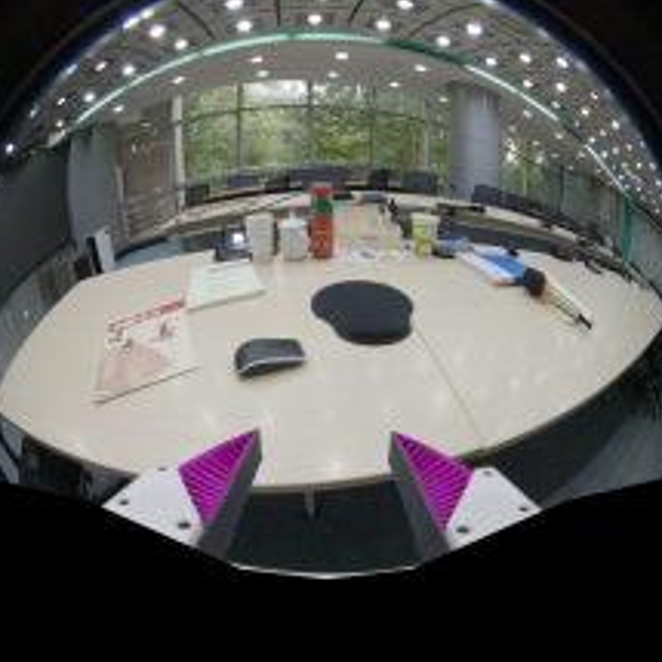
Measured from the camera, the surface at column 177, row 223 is 167.1 cm away.
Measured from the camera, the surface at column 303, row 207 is 176.0 cm away.
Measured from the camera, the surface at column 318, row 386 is 36.5 cm away.
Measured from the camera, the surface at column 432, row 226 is 72.5 cm away.
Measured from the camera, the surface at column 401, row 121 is 429.2 cm away.
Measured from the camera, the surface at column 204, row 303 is 54.6 cm away.
